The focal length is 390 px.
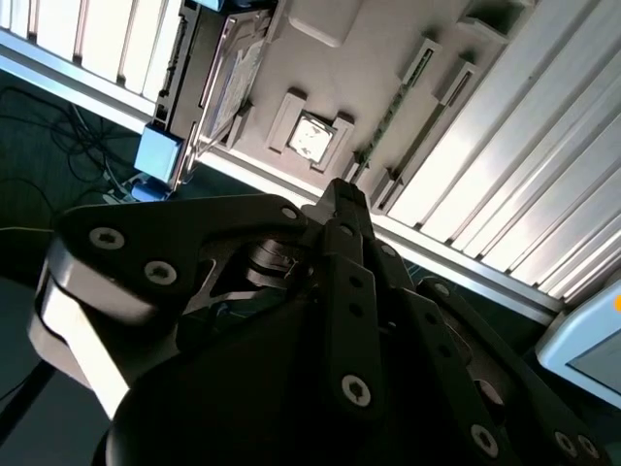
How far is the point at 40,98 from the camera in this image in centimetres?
120.4

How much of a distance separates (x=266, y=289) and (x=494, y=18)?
0.930 ft

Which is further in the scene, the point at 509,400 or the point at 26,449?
the point at 26,449

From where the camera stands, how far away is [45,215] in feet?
4.693

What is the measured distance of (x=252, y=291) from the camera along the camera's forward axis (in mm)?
120

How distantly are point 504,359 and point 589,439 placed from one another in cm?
2.3

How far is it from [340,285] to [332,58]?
0.273m

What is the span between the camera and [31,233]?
1.480 meters

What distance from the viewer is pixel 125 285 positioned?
0.228ft

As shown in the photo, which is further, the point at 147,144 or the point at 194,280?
the point at 147,144

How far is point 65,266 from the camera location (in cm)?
7.2

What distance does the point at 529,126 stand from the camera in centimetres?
34.0

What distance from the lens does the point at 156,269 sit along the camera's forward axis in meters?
0.076

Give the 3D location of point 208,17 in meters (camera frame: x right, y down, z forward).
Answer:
(-0.046, -0.097, 0.174)

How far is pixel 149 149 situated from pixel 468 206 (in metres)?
0.306

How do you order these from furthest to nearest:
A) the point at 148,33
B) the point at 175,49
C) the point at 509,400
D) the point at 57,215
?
the point at 57,215 → the point at 148,33 → the point at 175,49 → the point at 509,400

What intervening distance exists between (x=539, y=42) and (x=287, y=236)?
31.2cm

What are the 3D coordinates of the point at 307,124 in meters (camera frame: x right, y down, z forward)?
(-0.002, -0.094, 0.340)

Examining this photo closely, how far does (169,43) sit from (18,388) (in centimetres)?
105.7

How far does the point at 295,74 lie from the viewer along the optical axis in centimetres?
32.3

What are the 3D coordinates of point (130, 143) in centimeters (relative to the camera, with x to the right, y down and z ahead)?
(-59.4, -29.2, 126.8)

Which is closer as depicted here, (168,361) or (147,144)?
(168,361)

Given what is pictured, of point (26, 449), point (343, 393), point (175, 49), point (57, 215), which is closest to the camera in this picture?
point (343, 393)
